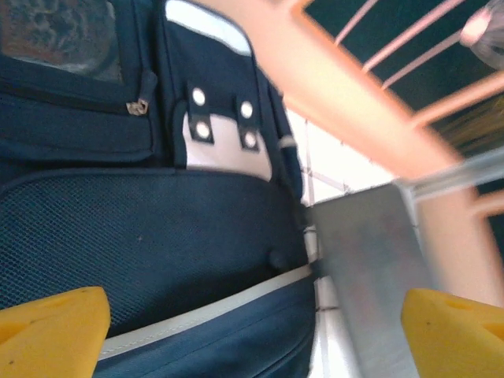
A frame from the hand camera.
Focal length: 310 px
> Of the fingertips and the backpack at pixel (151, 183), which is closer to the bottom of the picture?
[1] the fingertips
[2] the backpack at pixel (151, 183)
1
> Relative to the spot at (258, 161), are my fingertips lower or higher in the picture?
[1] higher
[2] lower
2
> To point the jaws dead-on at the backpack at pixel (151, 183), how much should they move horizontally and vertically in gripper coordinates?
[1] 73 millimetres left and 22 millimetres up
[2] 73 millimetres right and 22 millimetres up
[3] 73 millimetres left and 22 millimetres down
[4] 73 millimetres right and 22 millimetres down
3
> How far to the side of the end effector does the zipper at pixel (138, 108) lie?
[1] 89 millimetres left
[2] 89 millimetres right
1
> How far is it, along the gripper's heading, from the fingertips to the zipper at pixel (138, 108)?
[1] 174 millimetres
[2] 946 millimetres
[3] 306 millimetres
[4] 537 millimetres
1
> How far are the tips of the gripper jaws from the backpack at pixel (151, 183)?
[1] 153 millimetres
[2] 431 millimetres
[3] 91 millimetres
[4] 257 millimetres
1
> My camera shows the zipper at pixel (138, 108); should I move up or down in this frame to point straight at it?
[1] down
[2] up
2
